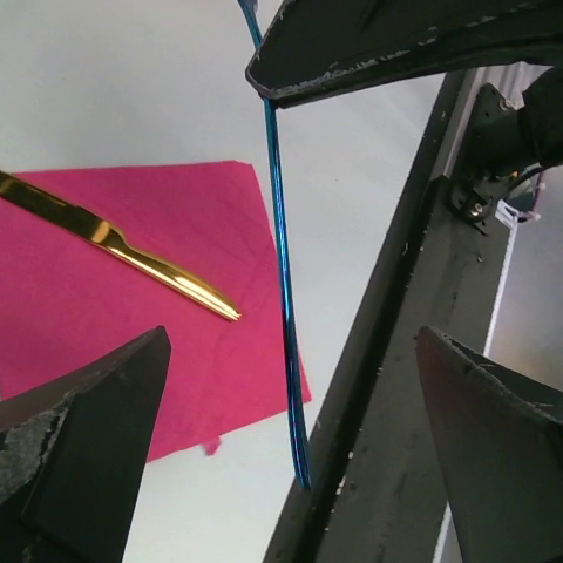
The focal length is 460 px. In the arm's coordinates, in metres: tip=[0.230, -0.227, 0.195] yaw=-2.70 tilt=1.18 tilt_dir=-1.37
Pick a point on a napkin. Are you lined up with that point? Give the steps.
Napkin: pixel (61, 302)
Going straight down, the gripper lands at: (154, 367)
Error right in the picture ≈ -0.060 m
Error up in the picture ≈ 0.038 m
Picture right, in the arm's axes = (cos(yaw), sin(yaw)) = (cos(-2.70), sin(-2.70)) = (-0.904, -0.427)
Picture up, in the arm's axes = (-sin(yaw), cos(yaw)) = (0.427, -0.904)
Move = error right × picture right + error up × picture up = -0.060 × (-0.904, -0.427) + 0.038 × (0.427, -0.904) = (0.070, -0.009) m
Target = tip + move = (0.230, -0.227) + (0.070, -0.009) = (0.300, -0.236) m
Length of the move = √(0.070² + (-0.009)²) = 0.071 m
Lined up (within 0.02 m)? 0.071 ≥ 0.02, so no
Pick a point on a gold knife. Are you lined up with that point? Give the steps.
Gold knife: pixel (79, 222)
Going straight down, the gripper lands at: (154, 367)
Error right in the picture ≈ -0.055 m
Error up in the picture ≈ 0.091 m
Picture right, in the arm's axes = (cos(yaw), sin(yaw)) = (cos(-2.70), sin(-2.70)) = (-0.904, -0.427)
Picture up, in the arm's axes = (-sin(yaw), cos(yaw)) = (0.427, -0.904)
Move = error right × picture right + error up × picture up = -0.055 × (-0.904, -0.427) + 0.091 × (0.427, -0.904) = (0.089, -0.059) m
Target = tip + move = (0.230, -0.227) + (0.089, -0.059) = (0.319, -0.286) m
Length of the move = √(0.089² + (-0.059)²) = 0.107 m
Lined up (within 0.02 m)? 0.107 ≥ 0.02, so no
